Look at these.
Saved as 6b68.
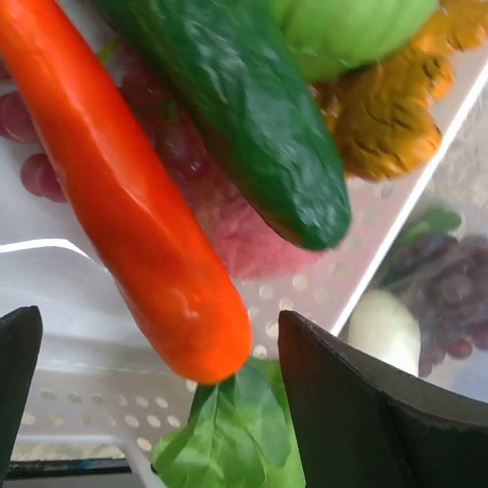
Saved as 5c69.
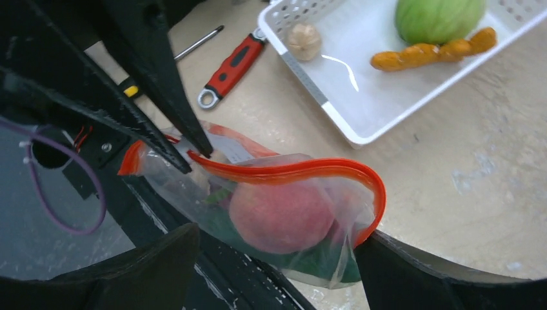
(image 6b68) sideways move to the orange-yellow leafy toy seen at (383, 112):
right: 78 millimetres
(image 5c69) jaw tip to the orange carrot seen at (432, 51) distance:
310 millimetres
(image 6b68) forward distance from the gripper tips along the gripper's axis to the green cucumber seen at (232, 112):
30 millimetres
